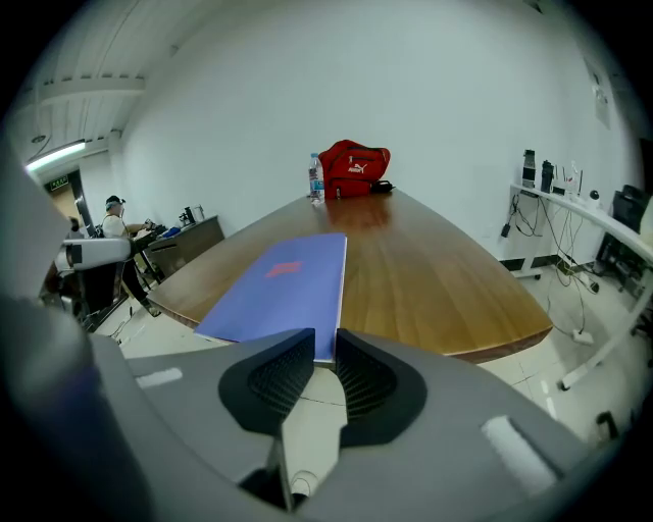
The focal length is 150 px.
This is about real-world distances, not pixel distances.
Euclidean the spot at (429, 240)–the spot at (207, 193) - 63.3 inches
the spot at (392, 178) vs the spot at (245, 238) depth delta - 17.2 inches
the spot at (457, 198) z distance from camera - 30.4 inches
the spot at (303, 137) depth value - 31.2 inches
